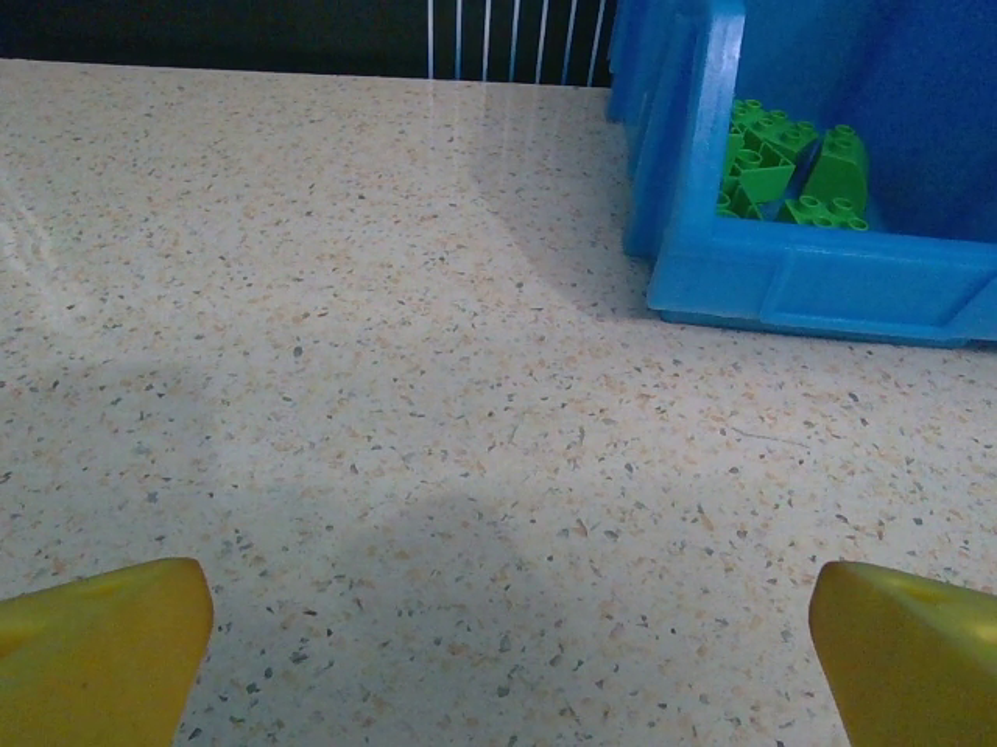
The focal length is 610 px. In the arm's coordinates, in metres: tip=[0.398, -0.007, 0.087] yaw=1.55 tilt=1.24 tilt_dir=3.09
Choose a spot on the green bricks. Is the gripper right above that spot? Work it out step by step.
Green bricks: at (787, 164)
Spot straight below the gripper: (478, 725)
Error right in the image ~ 0.140 m
Error up in the image ~ 0.239 m
Image right, in the arm's axes = (cos(yaw), sin(yaw)) = (cos(1.55), sin(1.55)) = (0.021, 1.000)
Image up, in the arm's axes = (-sin(yaw), cos(yaw)) = (-1.000, 0.021)
Move = error right * image right + error up * image up = 0.140 * (0.021, 1.000) + 0.239 * (-1.000, 0.021) = (-0.236, 0.145) m
Goal = tip + move = (0.398, -0.007) + (-0.236, 0.145) = (0.162, 0.138) m
Length of the move = sqrt((-0.236)**2 + 0.145**2) = 0.277 m
Lined up (within 0.02 m)? 0.277 >= 0.02, so no
